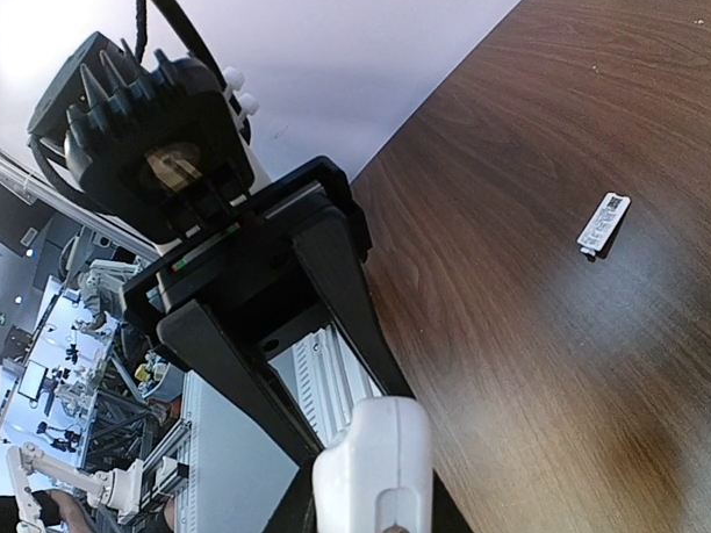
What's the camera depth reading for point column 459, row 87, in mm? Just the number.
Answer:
552
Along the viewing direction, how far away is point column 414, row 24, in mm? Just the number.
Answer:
564
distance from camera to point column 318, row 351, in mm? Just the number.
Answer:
508
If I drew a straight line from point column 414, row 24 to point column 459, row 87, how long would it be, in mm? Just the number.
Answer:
140
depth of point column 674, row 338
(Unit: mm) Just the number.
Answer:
197
